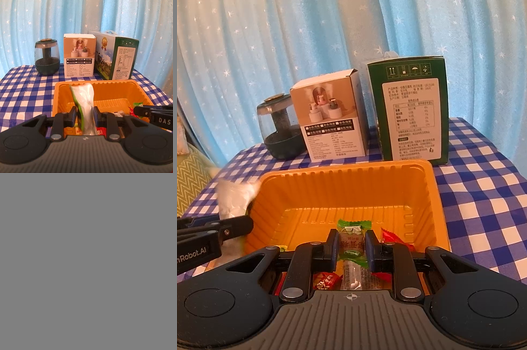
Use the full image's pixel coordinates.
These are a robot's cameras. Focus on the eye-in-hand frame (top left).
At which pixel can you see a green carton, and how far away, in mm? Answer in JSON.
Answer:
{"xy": [116, 56], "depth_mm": 350}

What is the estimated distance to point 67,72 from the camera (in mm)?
439

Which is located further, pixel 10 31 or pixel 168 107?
pixel 10 31

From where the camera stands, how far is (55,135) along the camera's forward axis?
62mm

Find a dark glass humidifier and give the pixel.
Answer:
[47, 60]

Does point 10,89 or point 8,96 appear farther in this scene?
point 10,89

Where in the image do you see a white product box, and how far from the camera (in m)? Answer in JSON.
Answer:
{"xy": [79, 56], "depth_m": 0.404}

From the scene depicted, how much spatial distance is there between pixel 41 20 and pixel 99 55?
500 millimetres

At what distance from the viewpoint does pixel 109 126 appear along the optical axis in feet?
0.247

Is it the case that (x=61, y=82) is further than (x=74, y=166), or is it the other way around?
(x=61, y=82)

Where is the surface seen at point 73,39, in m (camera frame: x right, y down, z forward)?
(-0.053, -0.185, 0.360)

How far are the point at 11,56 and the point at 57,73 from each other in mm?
603

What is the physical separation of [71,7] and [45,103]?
66.8 centimetres

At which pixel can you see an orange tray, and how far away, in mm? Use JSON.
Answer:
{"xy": [134, 92], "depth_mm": 314}

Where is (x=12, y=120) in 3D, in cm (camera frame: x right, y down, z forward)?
(-22.5, 10.5, 22.8)

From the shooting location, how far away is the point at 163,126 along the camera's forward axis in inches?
3.68

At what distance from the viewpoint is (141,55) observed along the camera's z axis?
2.277 feet

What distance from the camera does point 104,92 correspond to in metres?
0.322

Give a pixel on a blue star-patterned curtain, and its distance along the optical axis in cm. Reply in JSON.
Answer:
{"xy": [21, 26], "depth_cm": 54.5}

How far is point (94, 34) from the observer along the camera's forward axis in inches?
17.81

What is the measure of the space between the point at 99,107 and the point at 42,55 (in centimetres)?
33.2

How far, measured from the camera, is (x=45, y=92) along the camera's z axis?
0.353 metres
